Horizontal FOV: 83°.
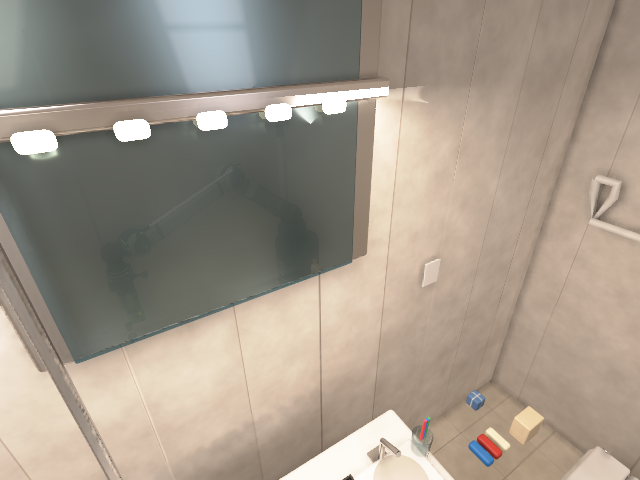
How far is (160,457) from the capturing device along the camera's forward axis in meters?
1.17

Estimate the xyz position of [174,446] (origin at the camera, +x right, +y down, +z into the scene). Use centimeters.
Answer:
(-47.4, 67.3, 117.8)

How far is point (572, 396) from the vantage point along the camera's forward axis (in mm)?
2056

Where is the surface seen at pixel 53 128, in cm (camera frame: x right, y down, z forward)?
(-45.1, -18.9, 61.1)

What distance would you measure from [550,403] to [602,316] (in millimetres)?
722

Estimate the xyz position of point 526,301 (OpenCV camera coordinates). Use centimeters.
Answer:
(122.5, 36.5, 214.2)

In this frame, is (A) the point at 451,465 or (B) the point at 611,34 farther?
(A) the point at 451,465

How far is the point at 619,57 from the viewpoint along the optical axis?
1478 millimetres

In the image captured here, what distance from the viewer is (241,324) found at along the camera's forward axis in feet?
3.65

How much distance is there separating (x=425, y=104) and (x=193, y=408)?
121.2 centimetres

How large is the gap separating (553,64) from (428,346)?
1.34m

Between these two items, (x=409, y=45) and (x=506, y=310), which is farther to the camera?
(x=506, y=310)

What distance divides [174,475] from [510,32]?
6.156 ft

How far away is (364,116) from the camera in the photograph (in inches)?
38.00

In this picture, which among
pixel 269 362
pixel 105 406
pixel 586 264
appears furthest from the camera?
pixel 586 264

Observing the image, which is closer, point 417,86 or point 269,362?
point 417,86

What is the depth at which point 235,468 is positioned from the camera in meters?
1.40

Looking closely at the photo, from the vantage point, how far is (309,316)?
126.2 centimetres

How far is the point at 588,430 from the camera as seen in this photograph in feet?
6.66

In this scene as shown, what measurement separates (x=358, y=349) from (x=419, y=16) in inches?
47.01

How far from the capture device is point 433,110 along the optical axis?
1.17 m

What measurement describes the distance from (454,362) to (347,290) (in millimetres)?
1154

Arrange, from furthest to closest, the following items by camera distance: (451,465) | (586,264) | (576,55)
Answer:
(451,465), (586,264), (576,55)
